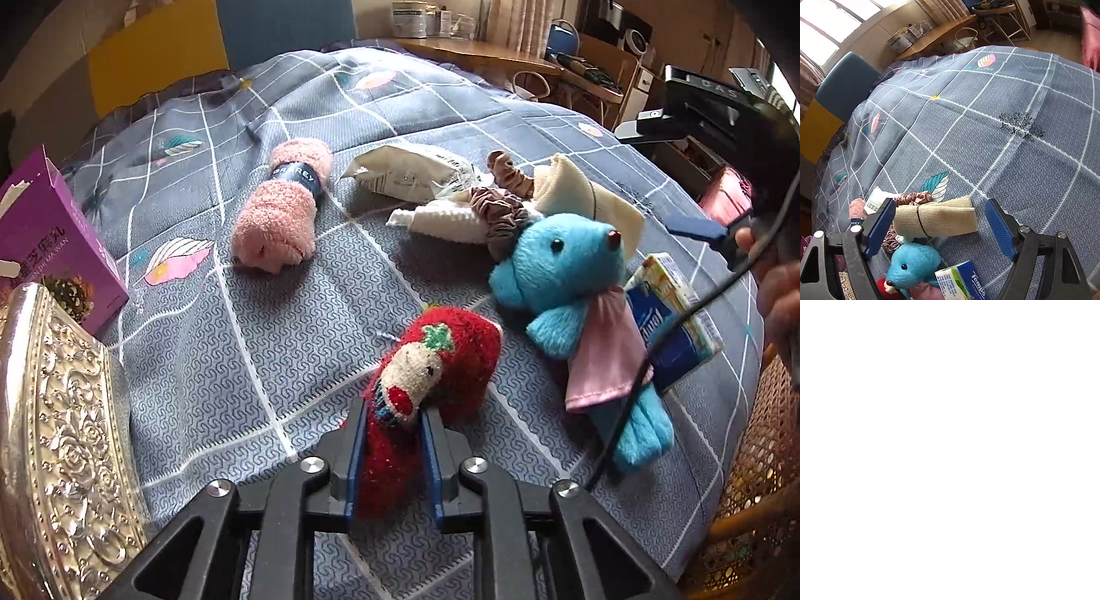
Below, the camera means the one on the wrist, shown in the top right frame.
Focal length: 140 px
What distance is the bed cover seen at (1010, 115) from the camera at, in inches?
It's 8.1 inches away.
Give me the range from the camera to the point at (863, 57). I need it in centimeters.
Its depth is about 77.8 centimeters.
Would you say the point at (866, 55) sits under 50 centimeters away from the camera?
No
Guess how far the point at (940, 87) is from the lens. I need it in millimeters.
Roughly 339 millimeters.
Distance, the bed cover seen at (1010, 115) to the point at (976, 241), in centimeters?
About 18.9 centimeters apart.
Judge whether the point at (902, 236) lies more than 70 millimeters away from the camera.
Yes
